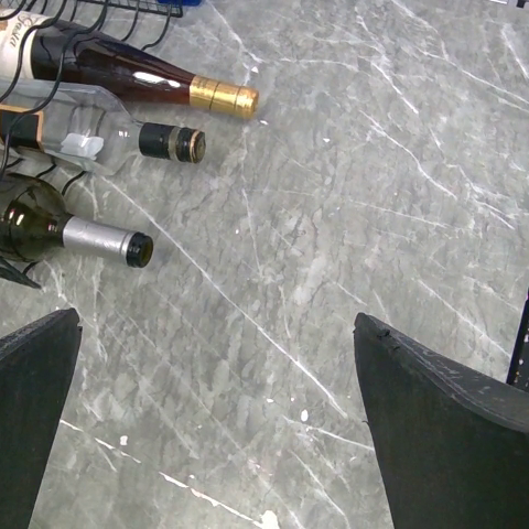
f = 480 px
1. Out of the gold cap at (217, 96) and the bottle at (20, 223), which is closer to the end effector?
bottle
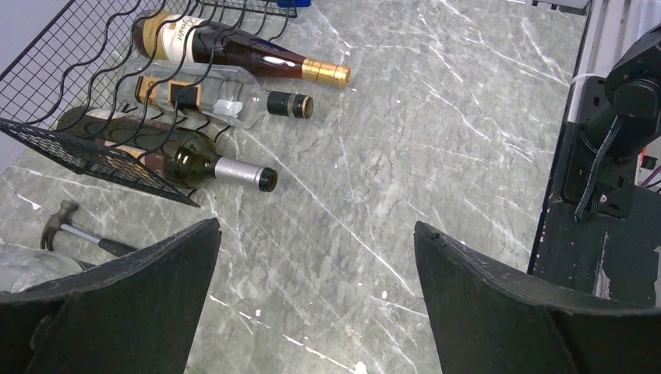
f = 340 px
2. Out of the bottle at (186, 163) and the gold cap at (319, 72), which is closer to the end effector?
bottle
